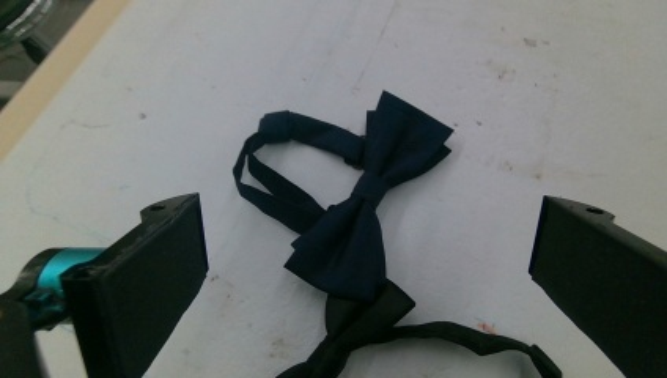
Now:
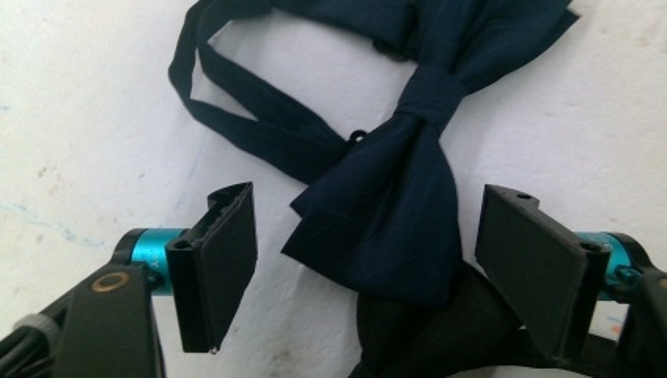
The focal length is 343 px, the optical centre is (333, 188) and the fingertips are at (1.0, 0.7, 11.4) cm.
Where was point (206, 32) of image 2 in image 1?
[254, 149]
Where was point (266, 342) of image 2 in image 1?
[268, 333]
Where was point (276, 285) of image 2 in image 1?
[278, 296]
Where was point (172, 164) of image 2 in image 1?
[223, 222]
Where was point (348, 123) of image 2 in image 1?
[328, 202]
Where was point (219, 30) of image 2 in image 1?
[260, 148]
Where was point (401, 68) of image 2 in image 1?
[359, 173]
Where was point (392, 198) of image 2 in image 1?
[346, 240]
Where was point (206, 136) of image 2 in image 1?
[246, 206]
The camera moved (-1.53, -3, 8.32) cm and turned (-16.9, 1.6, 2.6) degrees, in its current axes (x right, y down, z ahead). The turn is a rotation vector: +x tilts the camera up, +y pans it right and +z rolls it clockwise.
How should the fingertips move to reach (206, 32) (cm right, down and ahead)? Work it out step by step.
Match in image 1: (254, 149)
Lens distortion: small
Without the rotation = (254, 149) rotated by (16.9, -1.6, -2.6) degrees = (233, 43)
Parallax in x = 233 - 206 = 27 px
Pixels from centre = 233 - 333 = -100 px
Depth = (focal length · move right - pixels from centre · move ahead) / parallax = (343 · (-1.53) - (-100) · 8.32) / 27 = (-524.79 - (-832)) / 27 = 307.21 / 27 = 11.4 cm
Right of the camera = (x - centre x) · depth / focal length = (206 - 333) · 11.4 / 343 = -4.2 cm
Down from the camera = (y - centre y) · depth / focal length = (32 - 188) · 11.4 / 343 = -5.2 cm
From the fingertips = (right, down, depth) - fingertips = (-4.2, -5.2, 11.4) - (1.0, 0.7, 11.4) = (-5.2, -5.9, 0.0) cm
Would the fingertips close on that exact spot? no
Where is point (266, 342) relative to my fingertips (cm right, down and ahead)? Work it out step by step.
Match in image 1: (268, 333)
Lens distortion: small
Without the rotation = (268, 333) rotated by (16.9, -1.6, -2.6) degrees = (267, 227)
Parallax in y = 227 - 342 = -115 px
Pixels from centre = 227 - 188 = 39 px
Depth = (focal length · move down - pixels from centre · move ahead) / parallax = (343 · (-3) - 39 · 8.32) / (-115) = (-1029 - 324.48) / (-115) = -1353.48 / (-115) = 11.8 cm
Right of the camera = (x - centre x) · depth / focal length = (266 - 333) · 11.8 / 343 = -2.3 cm
Down from the camera = (y - centre y) · depth / focal length = (342 - 188) · 11.8 / 343 = 5.3 cm
From the fingertips = (right, down, depth) - fingertips = (-2.3, 5.3, 11.8) - (1.0, 0.7, 11.4) = (-3.3, 4.6, 0.4) cm
Would the fingertips close on that exact spot? no
